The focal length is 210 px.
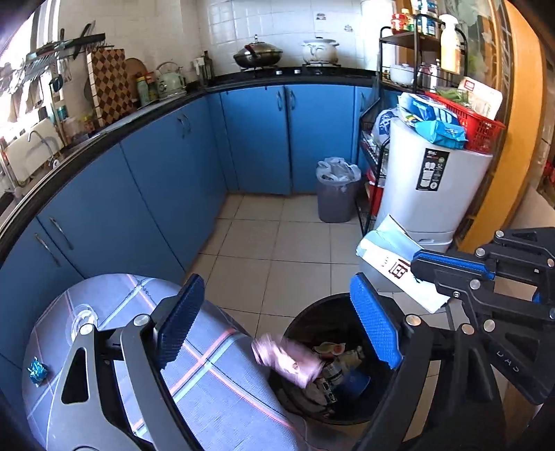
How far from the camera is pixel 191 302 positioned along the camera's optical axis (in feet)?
0.299

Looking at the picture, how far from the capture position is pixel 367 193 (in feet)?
3.569

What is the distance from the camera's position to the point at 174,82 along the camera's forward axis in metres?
1.030

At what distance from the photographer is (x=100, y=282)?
0.930 ft

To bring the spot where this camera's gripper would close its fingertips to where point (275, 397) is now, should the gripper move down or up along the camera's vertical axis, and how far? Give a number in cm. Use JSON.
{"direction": "down", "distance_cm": 15.0}

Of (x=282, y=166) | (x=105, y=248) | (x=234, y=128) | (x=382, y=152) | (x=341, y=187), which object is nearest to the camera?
(x=105, y=248)

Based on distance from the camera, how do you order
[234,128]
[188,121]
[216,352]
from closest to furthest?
[216,352] < [188,121] < [234,128]

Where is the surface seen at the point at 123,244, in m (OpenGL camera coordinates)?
(-0.510, -0.074, -0.578)

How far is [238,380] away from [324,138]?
118.8 cm

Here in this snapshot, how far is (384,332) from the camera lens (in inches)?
2.63

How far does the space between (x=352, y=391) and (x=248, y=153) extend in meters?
1.262

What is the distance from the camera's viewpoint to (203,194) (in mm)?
1119

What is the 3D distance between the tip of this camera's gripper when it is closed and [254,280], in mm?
889

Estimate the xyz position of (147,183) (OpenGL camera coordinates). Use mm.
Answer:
(-481, 145, -683)

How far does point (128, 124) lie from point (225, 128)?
0.692 meters

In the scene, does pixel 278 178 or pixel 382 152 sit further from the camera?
pixel 278 178

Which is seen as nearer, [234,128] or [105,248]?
[105,248]

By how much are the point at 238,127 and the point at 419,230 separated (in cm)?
106.5

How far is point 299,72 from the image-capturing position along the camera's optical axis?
1.019m

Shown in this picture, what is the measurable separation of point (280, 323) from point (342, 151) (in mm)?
969

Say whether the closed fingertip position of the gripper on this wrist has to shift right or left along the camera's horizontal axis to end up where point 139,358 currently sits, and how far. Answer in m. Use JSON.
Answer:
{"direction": "left", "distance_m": 0.044}

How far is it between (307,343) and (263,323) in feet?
1.334

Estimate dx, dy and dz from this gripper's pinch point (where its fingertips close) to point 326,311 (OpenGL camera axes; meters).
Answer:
(0.090, -0.126, -0.225)

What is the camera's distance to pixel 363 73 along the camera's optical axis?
3.885ft

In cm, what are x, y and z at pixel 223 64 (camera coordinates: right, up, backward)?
(-41.6, 123.7, -129.3)

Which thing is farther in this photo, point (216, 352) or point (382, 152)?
point (382, 152)

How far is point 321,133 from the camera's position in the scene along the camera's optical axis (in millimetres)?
1111
